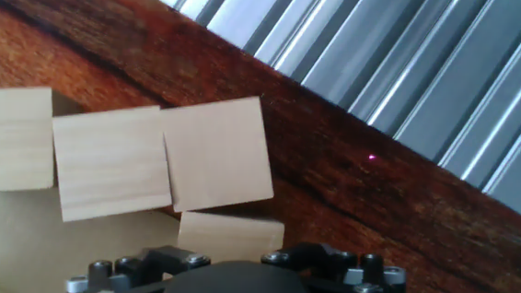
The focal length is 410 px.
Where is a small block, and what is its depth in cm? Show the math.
Location: (108, 143)
Opposite edges: (58, 169), (165, 157)
Apparent span = √((165 - 58)² + (169 - 157)²) = 108 px
True span ≈ 5.9 cm
Depth = focal length · true span / apparent span = 410 · 5.9 / 108 = 22.4 cm
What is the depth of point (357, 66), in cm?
30.3
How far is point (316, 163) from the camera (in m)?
0.301
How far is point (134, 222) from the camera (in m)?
0.291
